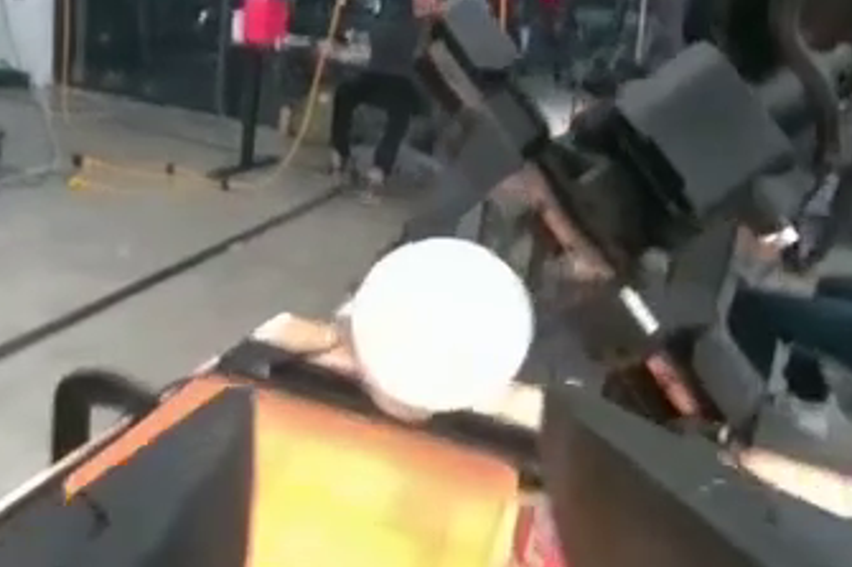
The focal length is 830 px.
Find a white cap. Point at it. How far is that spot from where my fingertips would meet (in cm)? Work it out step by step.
Where the fingertips would meet: pixel (412, 424), depth ≈ 11.0 cm
White cap: pixel (443, 324), depth ≈ 22.0 cm
Forward = object depth - fingertip depth = 22.0 - 11.0 = 11.0 cm
Right of the fingertips ≈ 1.9 cm
Down from the fingertips ≈ -0.7 cm
Total distance = √(forward² + right² + down²) = √(11.0² + 1.9² + (-0.7)²) = 11.2 cm
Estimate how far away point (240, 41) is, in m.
4.932
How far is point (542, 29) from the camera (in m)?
4.631
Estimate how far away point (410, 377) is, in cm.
22.0
